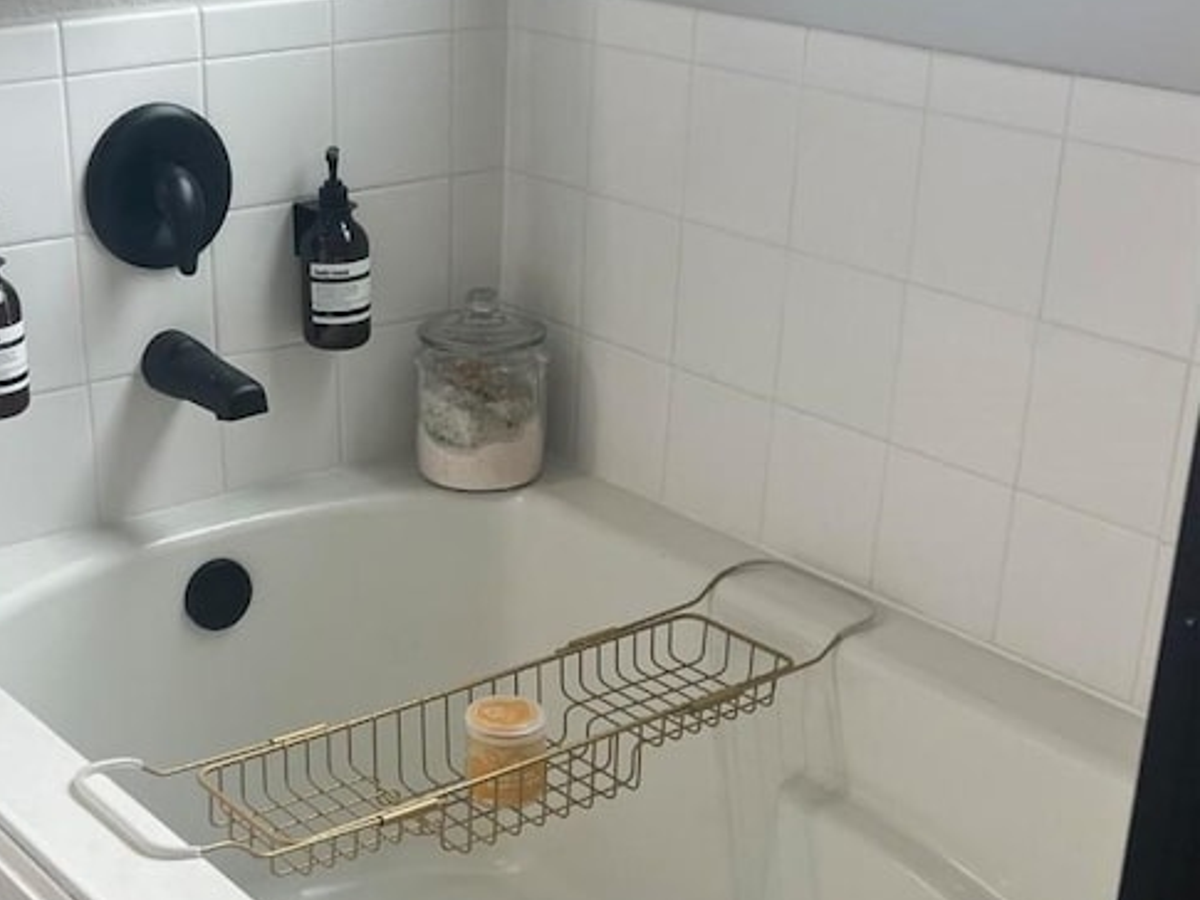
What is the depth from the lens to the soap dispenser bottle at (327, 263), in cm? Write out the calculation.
Opposite edges: (329, 148), (354, 350)
Real size parallel to the image plane ≈ 21.2 cm
Apparent size = √((354 - 329)² + (350 - 148)²) = 204 px
Focal length ≈ 2010 px
Depth = focal length · real size / apparent size = 2010 · 21.2 / 204 = 208.9 cm
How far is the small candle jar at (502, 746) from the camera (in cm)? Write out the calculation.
Opposite edges: (508, 695), (508, 809)
Real size parallel to the image plane ≈ 9.5 cm
Apparent size = 809 - 695 = 114 px
Depth = focal length · real size / apparent size = 2010 · 9.5 / 114 = 167.5 cm
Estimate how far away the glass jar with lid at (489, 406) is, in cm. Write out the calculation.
Opposite edges: (481, 291), (481, 495)
Real size parallel to the image plane ≈ 21.9 cm
Apparent size = 495 - 291 = 204 px
Depth = focal length · real size / apparent size = 2010 · 21.9 / 204 = 215.8 cm
